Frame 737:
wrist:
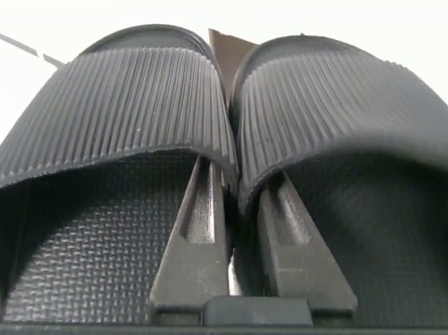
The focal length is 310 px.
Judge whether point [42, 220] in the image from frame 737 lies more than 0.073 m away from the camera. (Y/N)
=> Y
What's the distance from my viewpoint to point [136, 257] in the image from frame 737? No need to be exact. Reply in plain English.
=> In camera coordinates, point [136, 257] in the image from frame 737 has a depth of 0.11 m.
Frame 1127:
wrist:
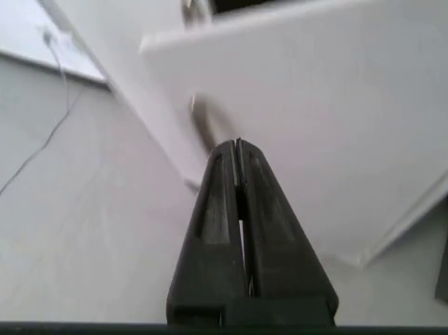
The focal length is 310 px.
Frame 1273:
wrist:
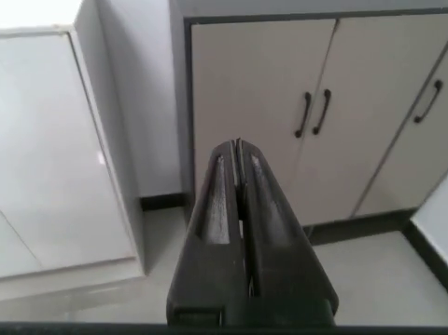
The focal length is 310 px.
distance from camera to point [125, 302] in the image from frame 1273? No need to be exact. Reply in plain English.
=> The distance from the camera to point [125, 302] in the image from frame 1273 is 0.98 m.
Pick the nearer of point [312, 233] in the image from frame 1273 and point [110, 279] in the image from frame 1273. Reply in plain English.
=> When point [312, 233] in the image from frame 1273 and point [110, 279] in the image from frame 1273 are compared by distance to the camera, the closer is point [110, 279] in the image from frame 1273.
